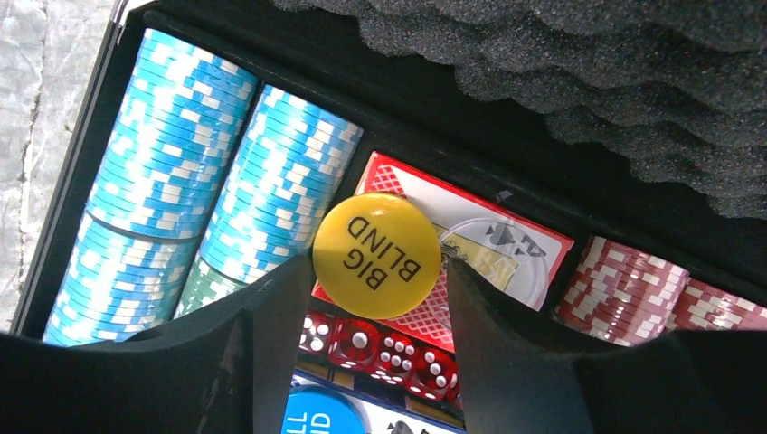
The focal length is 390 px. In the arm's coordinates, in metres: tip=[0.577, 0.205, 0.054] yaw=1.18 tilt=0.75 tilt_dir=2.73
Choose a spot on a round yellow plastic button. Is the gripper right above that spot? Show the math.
Round yellow plastic button: pixel (377, 256)
Going straight down, the gripper lands at: (375, 262)
Error right in the image ~ 0.000 m
Error up in the image ~ 0.002 m
Image right, in the arm's axes = (cos(yaw), sin(yaw)) = (cos(1.18), sin(1.18)) = (0.381, 0.925)
Image up, in the arm's axes = (-sin(yaw), cos(yaw)) = (-0.925, 0.381)
Move = error right * image right + error up * image up = 0.000 * (0.381, 0.925) + 0.002 * (-0.925, 0.381) = (-0.002, 0.001) m
Goal = tip + move = (0.577, 0.205) + (-0.002, 0.001) = (0.575, 0.206) m
Length of the move = sqrt((-0.002)**2 + 0.001**2) = 0.002 m
Lined up (within 0.02 m)? 0.002 < 0.02, so yes
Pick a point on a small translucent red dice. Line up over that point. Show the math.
Small translucent red dice: pixel (384, 347)
Going straight down, the gripper lands at: (375, 262)
Error right in the image ~ 0.003 m
Error up in the image ~ -0.041 m
Image right, in the arm's axes = (cos(yaw), sin(yaw)) = (cos(1.18), sin(1.18)) = (0.381, 0.925)
Image up, in the arm's axes = (-sin(yaw), cos(yaw)) = (-0.925, 0.381)
Move = error right * image right + error up * image up = 0.003 * (0.381, 0.925) + (-0.041) * (-0.925, 0.381) = (0.039, -0.013) m
Goal = tip + move = (0.577, 0.205) + (0.039, -0.013) = (0.616, 0.192) m
Length of the move = sqrt(0.039**2 + (-0.013)**2) = 0.041 m
Lined up already (within 0.02 m)? 0.041 >= 0.02, so no
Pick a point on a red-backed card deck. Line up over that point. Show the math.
Red-backed card deck: pixel (402, 181)
Going straight down, the gripper lands at: (375, 262)
Error right in the image ~ 0.010 m
Error up in the image ~ 0.030 m
Image right, in the arm's axes = (cos(yaw), sin(yaw)) = (cos(1.18), sin(1.18)) = (0.381, 0.925)
Image up, in the arm's axes = (-sin(yaw), cos(yaw)) = (-0.925, 0.381)
Move = error right * image right + error up * image up = 0.010 * (0.381, 0.925) + 0.030 * (-0.925, 0.381) = (-0.024, 0.021) m
Goal = tip + move = (0.577, 0.205) + (-0.024, 0.021) = (0.553, 0.226) m
Length of the move = sqrt((-0.024)**2 + 0.021**2) = 0.032 m
Lined up already (within 0.02 m)? 0.032 >= 0.02, so no
